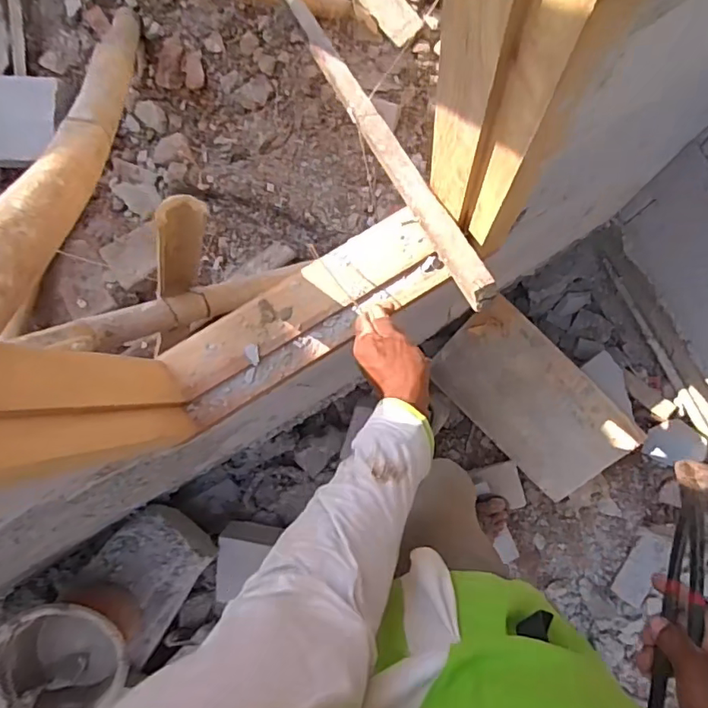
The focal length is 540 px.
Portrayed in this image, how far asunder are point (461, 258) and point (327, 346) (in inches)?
8.45

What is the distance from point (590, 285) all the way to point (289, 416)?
2.929ft

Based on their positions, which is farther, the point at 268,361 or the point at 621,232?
the point at 621,232

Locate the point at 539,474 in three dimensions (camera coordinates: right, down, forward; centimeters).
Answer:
(51.3, 32.9, 139.3)

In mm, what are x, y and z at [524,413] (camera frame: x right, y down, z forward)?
(462, 160, 1373)

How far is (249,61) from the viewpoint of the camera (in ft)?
5.00

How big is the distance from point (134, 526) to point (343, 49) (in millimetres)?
1337

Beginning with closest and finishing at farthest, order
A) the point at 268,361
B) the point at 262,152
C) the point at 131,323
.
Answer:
the point at 268,361 < the point at 131,323 < the point at 262,152

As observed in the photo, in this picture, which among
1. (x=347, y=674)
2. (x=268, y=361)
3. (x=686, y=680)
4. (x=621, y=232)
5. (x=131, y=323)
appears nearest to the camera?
(x=347, y=674)

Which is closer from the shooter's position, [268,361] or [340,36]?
[268,361]

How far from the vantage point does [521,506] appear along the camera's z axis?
1.38 metres

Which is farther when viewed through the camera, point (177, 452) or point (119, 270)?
point (119, 270)

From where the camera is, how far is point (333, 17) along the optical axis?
1494 millimetres

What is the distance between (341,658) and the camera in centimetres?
29.0

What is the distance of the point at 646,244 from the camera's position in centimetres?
117.9

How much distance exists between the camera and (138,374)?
0.64 m

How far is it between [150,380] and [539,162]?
48.4cm

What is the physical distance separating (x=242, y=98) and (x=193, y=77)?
16.9cm

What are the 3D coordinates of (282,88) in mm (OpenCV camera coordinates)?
(-170, -698, 1479)

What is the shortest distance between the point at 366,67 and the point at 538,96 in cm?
136.6

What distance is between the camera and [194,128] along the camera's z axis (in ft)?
5.08

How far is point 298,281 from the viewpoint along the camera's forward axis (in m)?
0.69

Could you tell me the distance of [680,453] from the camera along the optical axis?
1.31 meters
